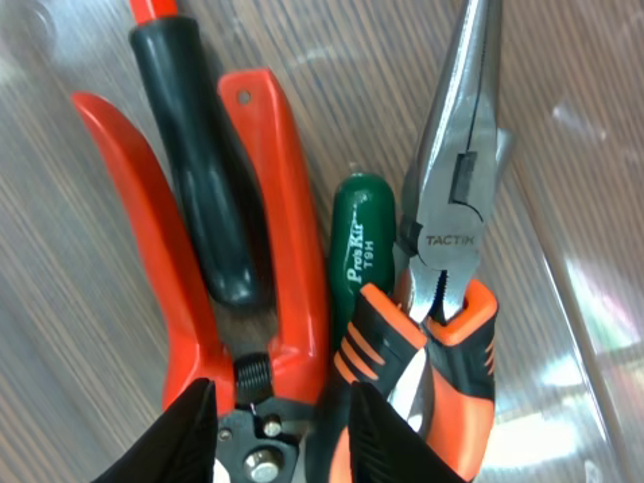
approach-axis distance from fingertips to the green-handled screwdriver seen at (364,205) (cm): 3.4
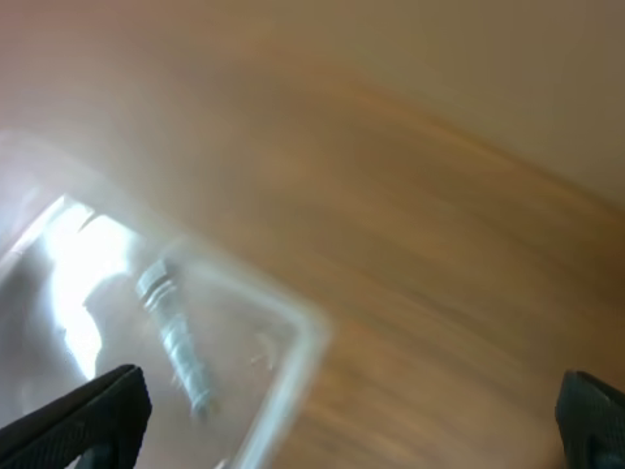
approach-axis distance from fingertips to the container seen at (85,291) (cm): 26.6
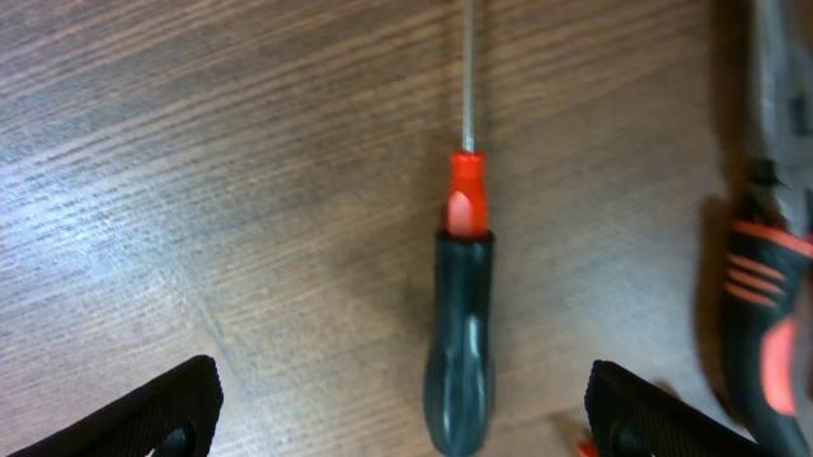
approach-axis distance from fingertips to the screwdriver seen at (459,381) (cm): 2.4
